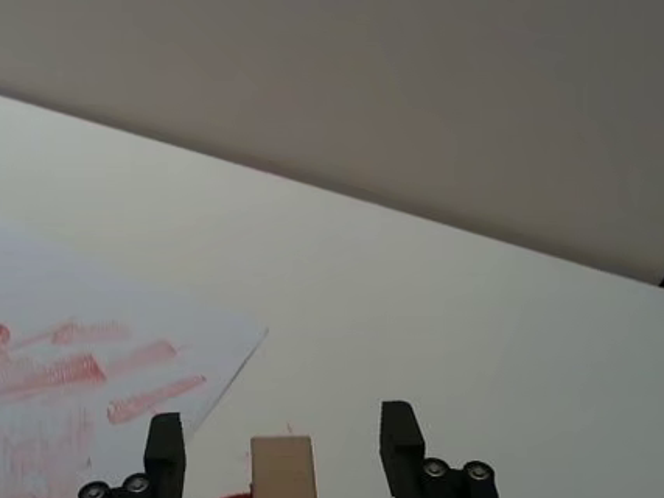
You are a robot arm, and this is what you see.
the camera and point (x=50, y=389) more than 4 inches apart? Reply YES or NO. YES
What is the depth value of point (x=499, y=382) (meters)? 0.276
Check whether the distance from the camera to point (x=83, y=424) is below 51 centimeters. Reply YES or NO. YES
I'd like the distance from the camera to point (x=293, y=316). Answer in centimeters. 29.2
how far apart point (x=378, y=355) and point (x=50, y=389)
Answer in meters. 0.142
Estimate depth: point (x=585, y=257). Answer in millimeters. 346
